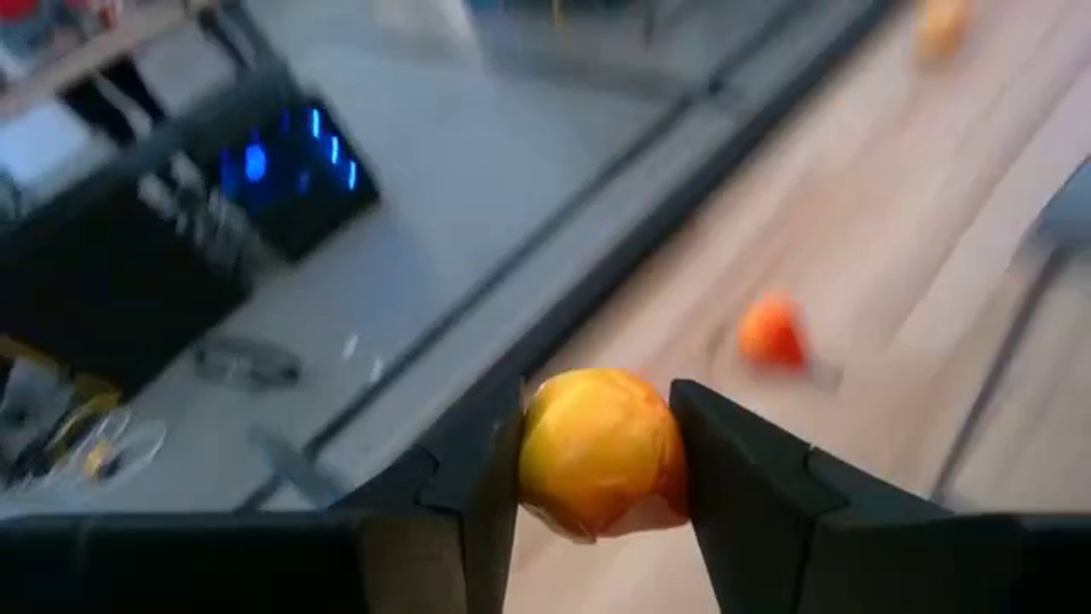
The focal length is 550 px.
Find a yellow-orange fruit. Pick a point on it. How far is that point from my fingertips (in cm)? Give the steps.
Where the fingertips would meet: at (601, 408), depth ≈ 11.0 cm
Yellow-orange fruit: at (600, 452), depth ≈ 8.5 cm
Ahead = object depth - fingertip depth = 8.5 - 11.0 = -2.5 cm
Right of the fingertips ≈ -0.2 cm
Down from the fingertips ≈ 0.3 cm
Distance = √(ahead² + right² + down²) = √((-2.5)² + (-0.2)² + 0.3²) = 2.5 cm
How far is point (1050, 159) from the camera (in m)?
0.28
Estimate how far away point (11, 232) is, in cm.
153.4
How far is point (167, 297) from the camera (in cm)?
185.9
